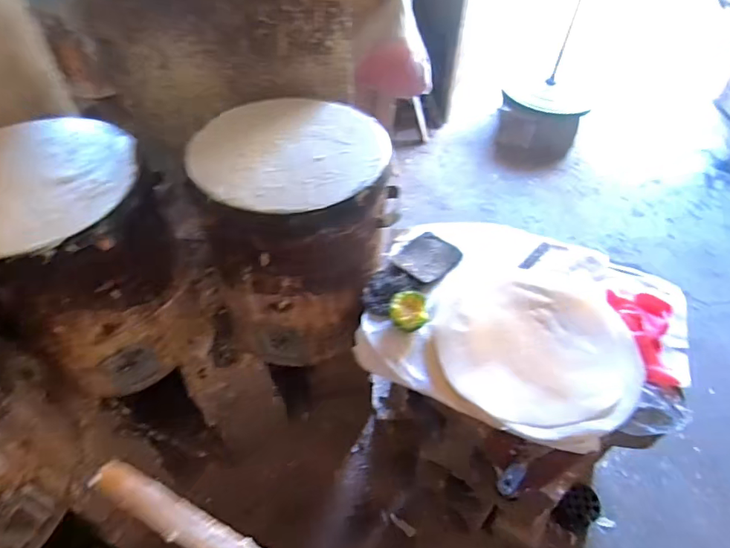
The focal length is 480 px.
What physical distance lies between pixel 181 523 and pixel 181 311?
729 millimetres

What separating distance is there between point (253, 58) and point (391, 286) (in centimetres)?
60.0

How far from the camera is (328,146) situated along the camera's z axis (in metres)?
0.919

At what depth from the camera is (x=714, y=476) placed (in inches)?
54.15

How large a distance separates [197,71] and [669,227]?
194.0 cm

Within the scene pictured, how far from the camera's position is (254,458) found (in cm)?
136.8

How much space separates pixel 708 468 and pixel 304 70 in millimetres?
1551

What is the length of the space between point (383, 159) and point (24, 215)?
0.617 metres

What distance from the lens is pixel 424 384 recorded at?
3.011 ft

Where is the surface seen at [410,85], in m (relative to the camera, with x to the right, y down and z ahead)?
(0.199, -0.821, 2.101)

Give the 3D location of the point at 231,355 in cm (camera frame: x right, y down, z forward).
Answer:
(-32.1, 19.6, 116.2)

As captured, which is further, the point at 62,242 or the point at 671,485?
the point at 671,485

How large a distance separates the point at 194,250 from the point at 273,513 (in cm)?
75.7

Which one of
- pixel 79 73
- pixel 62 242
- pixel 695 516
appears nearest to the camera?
pixel 62 242

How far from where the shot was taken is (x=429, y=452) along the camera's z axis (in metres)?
1.070

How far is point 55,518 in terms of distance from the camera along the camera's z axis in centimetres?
94.0

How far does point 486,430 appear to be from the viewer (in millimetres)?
858

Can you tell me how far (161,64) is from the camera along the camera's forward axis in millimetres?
1236

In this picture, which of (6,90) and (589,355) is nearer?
(589,355)

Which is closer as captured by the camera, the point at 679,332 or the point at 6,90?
the point at 679,332

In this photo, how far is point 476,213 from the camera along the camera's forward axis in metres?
2.230

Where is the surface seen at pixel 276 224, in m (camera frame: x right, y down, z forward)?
(-0.149, -0.083, 0.815)

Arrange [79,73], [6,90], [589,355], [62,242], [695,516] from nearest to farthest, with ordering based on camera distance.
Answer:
1. [62,242]
2. [589,355]
3. [6,90]
4. [695,516]
5. [79,73]
